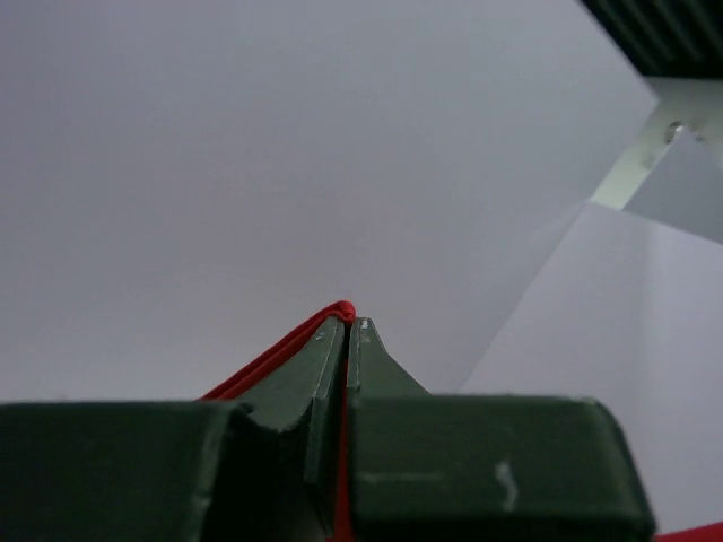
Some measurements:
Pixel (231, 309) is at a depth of 868 mm.
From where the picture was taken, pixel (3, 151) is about 613 mm away.
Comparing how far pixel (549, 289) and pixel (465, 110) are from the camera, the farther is pixel (549, 289).
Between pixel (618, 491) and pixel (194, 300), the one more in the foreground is pixel (618, 491).
